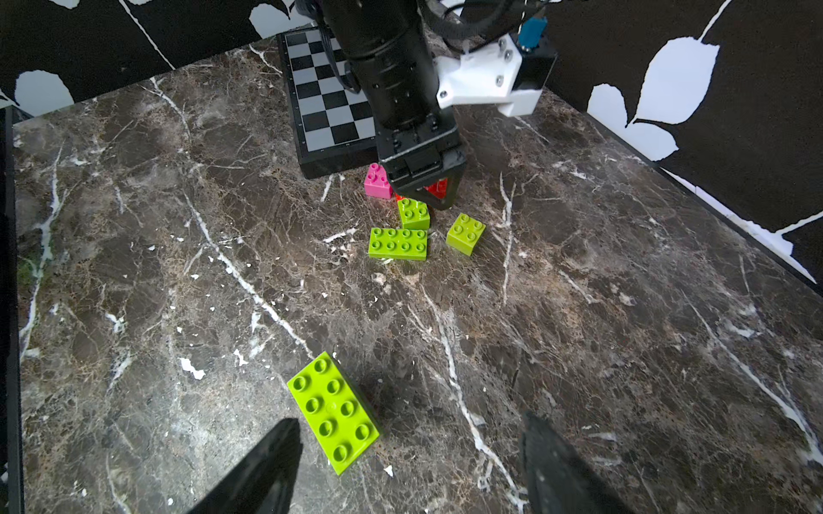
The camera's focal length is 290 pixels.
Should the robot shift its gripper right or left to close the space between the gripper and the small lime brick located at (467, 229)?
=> Right.
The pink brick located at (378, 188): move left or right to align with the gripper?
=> Right.
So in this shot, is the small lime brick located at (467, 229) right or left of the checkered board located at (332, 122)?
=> Right.
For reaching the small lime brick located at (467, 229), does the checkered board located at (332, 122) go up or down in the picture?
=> Down.
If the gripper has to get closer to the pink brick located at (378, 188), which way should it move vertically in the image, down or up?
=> Up.
